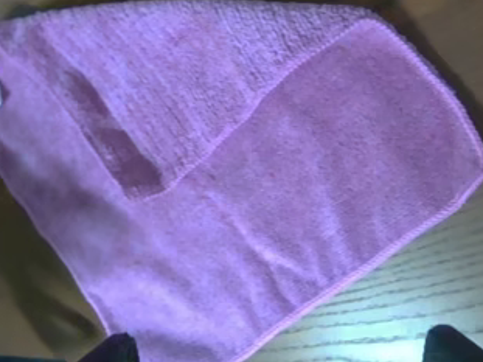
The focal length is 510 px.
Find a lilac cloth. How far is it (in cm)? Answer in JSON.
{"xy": [230, 143], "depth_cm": 30.3}
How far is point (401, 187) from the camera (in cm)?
26.1
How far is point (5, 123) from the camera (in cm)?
39.7
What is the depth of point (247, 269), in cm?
31.4
